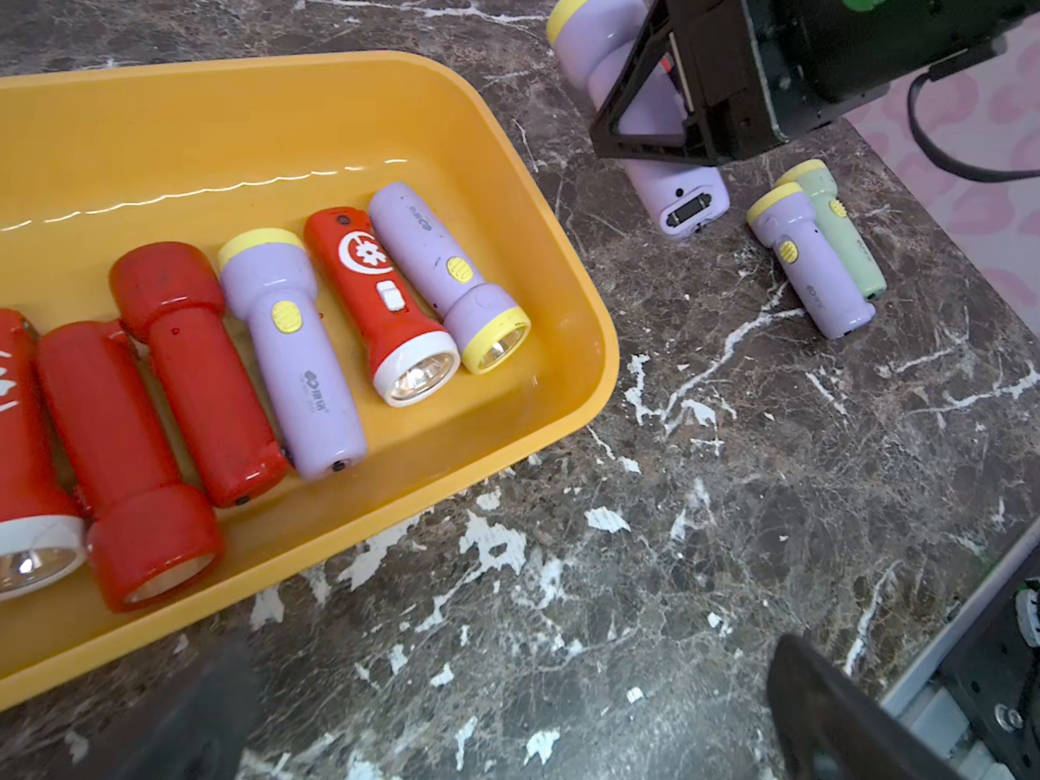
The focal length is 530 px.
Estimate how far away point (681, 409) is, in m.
0.353
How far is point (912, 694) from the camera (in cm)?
30.8
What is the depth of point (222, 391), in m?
0.241
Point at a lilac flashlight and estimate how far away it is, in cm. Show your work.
Position in the image: (267, 276)
Opposite edges: (251, 230), (332, 472)
Apparent span = sqrt((332 - 251)^2 + (472 - 230)^2) = 255 px
Real span: about 12.2 cm
Distance from the camera = focal length * real span / apparent span = 530 * 12.2 / 255 = 25.4 cm
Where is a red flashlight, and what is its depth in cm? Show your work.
Position in the image: (163, 282)
Opposite edges: (149, 245), (247, 500)
Apparent span = sqrt((247 - 149)^2 + (500 - 245)^2) = 273 px
Real span: about 12.2 cm
Distance from the camera = focal length * real span / apparent span = 530 * 12.2 / 273 = 23.7 cm
